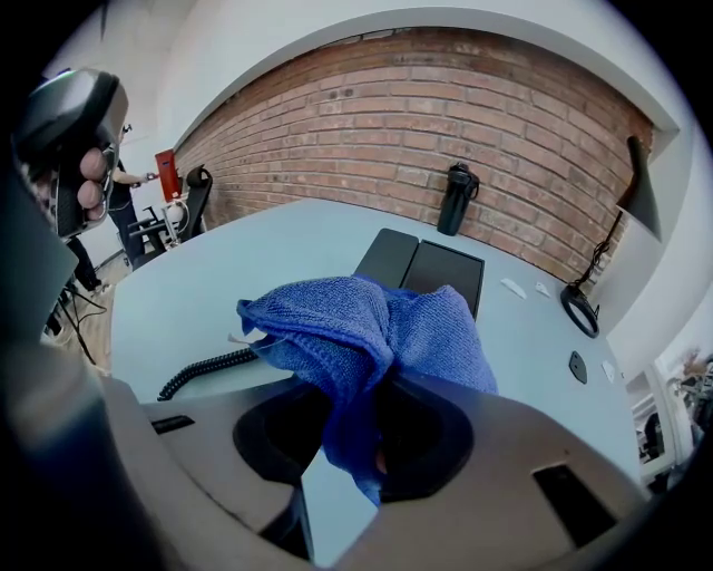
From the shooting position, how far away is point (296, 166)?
2.220ft

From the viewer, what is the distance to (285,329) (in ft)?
0.255

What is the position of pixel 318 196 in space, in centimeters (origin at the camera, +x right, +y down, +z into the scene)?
(-18.3, -40.4, 71.5)

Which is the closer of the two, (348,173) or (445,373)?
(445,373)

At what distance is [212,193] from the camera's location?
4.064 feet

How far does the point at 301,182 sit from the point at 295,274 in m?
0.669

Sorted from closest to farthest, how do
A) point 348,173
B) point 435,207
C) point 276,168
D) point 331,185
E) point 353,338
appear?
point 353,338 → point 435,207 → point 348,173 → point 331,185 → point 276,168

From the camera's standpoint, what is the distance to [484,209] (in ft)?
1.405

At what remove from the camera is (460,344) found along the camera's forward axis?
0.274 feet

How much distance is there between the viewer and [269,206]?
0.915 meters

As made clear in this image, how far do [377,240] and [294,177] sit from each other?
79.4cm

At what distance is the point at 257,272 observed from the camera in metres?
0.269

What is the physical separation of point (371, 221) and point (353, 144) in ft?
1.059

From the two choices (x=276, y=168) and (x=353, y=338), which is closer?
(x=353, y=338)

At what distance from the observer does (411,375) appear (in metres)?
0.080

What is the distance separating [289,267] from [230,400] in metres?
0.259

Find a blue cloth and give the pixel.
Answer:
(367,328)

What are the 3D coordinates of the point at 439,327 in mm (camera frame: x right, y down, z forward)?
(47, 25, 90)
